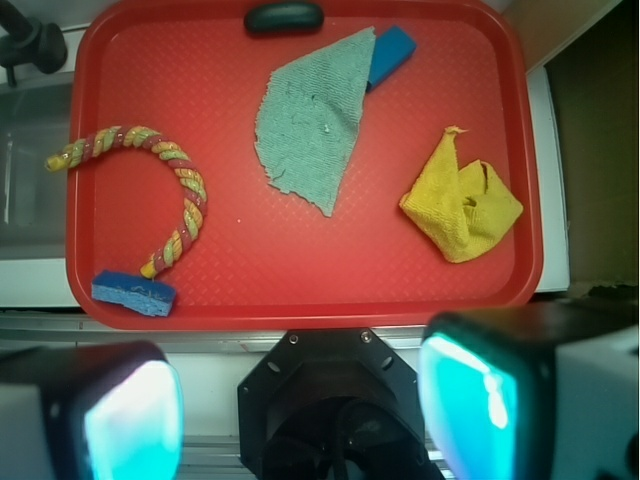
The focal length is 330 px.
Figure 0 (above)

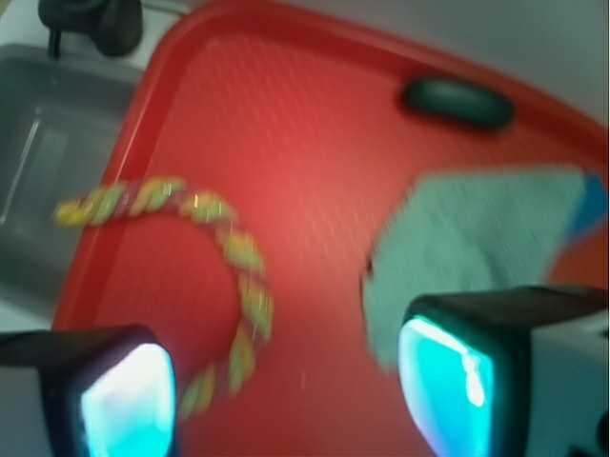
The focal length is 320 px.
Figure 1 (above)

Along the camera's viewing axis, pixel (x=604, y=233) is 182mm out.
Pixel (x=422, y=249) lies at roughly 181mm from the camera.
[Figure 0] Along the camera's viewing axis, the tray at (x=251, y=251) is 280mm out.
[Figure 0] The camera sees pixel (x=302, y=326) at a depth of 264mm.
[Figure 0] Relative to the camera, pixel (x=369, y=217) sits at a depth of 283mm.
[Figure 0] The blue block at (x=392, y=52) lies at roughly 283mm from the camera.
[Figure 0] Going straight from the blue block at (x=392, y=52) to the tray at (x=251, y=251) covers 214mm.
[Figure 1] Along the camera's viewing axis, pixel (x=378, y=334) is 178mm out.
